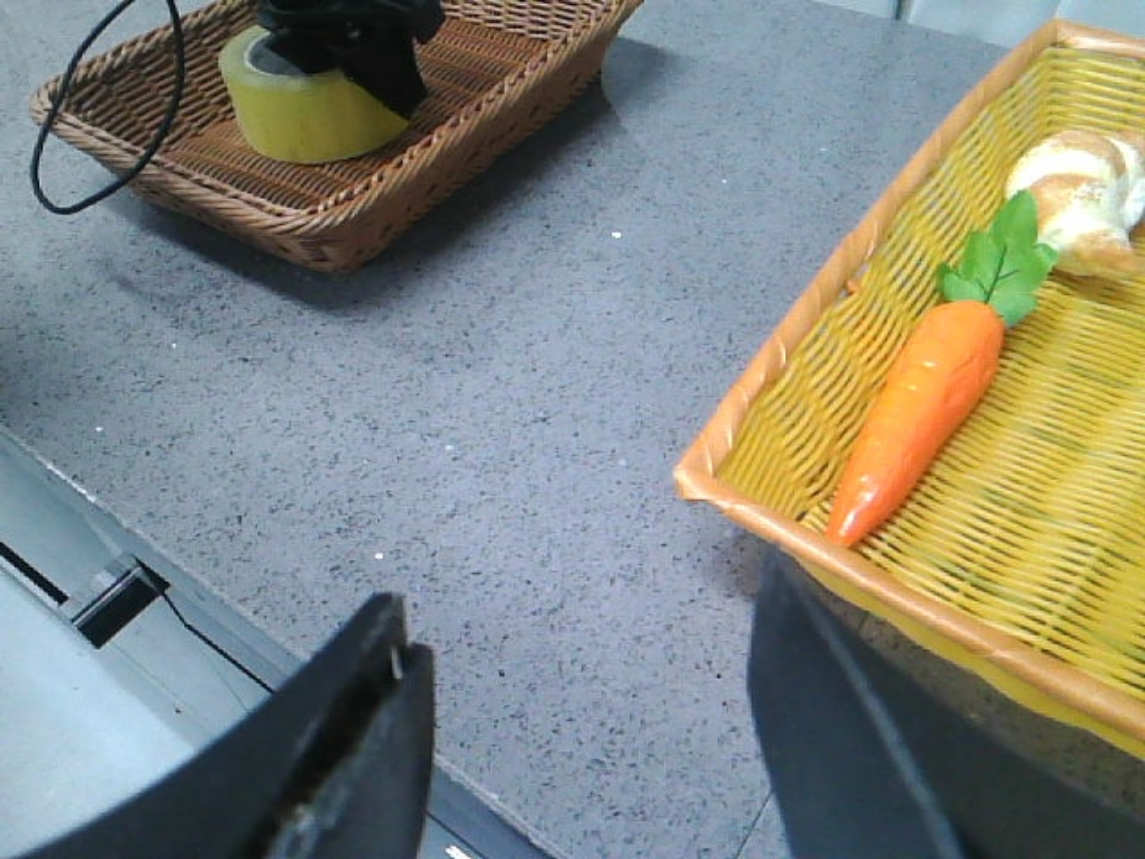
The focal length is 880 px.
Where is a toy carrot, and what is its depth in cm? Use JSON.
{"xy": [943, 367], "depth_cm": 37.2}
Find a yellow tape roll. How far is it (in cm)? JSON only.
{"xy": [296, 117], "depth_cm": 51.8}
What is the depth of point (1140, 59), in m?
0.467
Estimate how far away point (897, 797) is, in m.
0.068
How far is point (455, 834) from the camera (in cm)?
31.1
